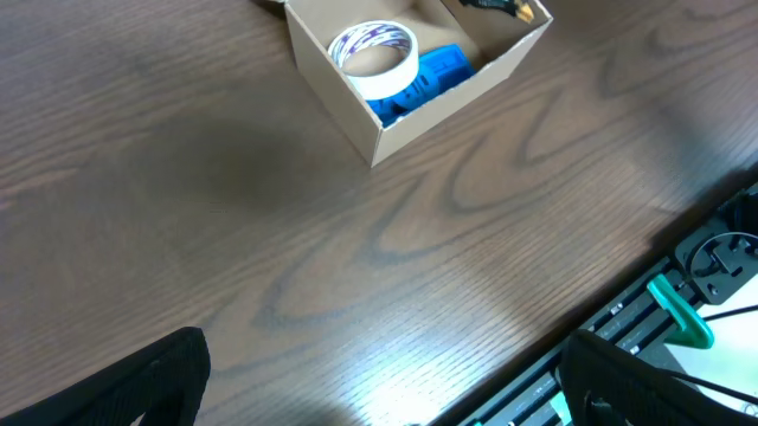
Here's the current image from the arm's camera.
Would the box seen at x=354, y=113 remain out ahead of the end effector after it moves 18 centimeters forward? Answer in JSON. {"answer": true}
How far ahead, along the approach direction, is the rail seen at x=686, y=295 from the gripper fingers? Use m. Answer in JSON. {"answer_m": 0.237}
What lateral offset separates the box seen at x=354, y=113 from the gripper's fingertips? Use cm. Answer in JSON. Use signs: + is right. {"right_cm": -2.4}
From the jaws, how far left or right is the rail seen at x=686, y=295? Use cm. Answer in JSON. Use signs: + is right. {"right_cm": 30.4}
